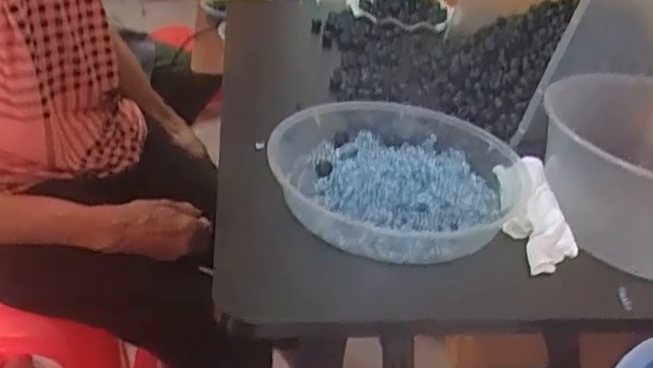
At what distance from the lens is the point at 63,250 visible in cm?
68.2

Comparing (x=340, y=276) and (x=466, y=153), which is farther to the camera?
(x=466, y=153)

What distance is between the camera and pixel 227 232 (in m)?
0.47

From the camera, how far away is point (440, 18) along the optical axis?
1.13 metres

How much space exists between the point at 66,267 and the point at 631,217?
57.2cm

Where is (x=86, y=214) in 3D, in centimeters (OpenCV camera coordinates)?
(-26.3, 3.3, 68.5)

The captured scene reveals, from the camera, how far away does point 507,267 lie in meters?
0.51

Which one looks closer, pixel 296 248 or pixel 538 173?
pixel 296 248

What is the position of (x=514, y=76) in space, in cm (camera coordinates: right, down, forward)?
(22.9, -13.1, 75.9)

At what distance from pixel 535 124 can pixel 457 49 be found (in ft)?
0.82

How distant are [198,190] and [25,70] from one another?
0.27 meters

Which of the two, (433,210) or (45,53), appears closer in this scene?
(433,210)

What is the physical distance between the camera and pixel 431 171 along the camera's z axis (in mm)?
556

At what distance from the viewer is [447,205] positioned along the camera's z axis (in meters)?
0.54

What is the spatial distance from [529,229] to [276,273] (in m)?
0.22

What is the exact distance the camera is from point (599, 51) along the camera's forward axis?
66.4 cm

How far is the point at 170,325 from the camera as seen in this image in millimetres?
728

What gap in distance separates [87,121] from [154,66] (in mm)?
1041

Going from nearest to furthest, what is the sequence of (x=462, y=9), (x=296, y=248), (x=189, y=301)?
1. (x=296, y=248)
2. (x=189, y=301)
3. (x=462, y=9)

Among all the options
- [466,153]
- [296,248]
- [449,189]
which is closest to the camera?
[296,248]

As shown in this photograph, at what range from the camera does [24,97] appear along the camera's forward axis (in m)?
0.65

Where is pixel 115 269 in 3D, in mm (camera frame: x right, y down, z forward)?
(-239, 97, 705)

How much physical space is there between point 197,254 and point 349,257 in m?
0.30
